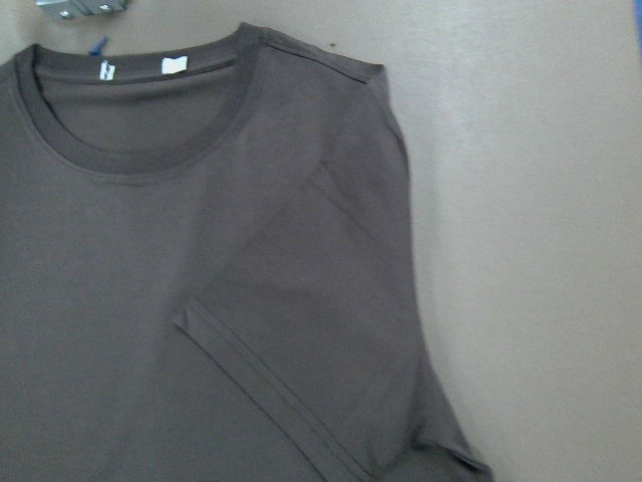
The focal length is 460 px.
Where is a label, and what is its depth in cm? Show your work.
Pixel: (173, 65)
Edge pixels: (161, 66), (185, 64)
Size in the image = sqrt((185 - 161)^2 + (66 - 64)^2) = 24 px
Physical size: about 1.9 cm
Depth = focal length * physical size / size in the image = 460 * 1.9 / 24 = 36.4 cm
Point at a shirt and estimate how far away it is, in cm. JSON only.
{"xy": [211, 321], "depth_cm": 32.5}
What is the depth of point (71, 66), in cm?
35.8
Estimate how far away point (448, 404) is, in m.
0.300
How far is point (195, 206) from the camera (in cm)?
33.8
